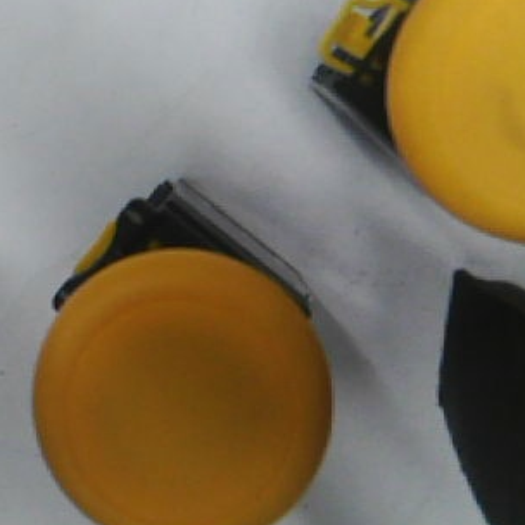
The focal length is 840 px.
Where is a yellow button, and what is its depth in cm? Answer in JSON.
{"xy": [183, 401], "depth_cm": 10.6}
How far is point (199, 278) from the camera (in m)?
0.11
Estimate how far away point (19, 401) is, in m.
0.18
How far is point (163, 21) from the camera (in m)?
0.18
